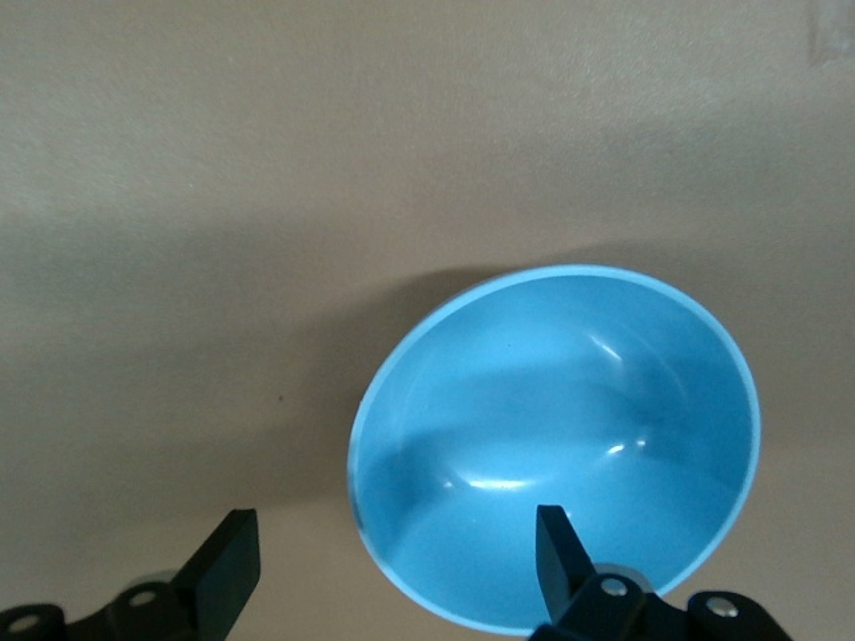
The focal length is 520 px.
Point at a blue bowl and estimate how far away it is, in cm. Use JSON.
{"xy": [556, 449], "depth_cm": 21.5}
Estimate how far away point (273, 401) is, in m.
0.21
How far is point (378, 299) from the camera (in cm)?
20.2
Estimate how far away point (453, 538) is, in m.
0.20
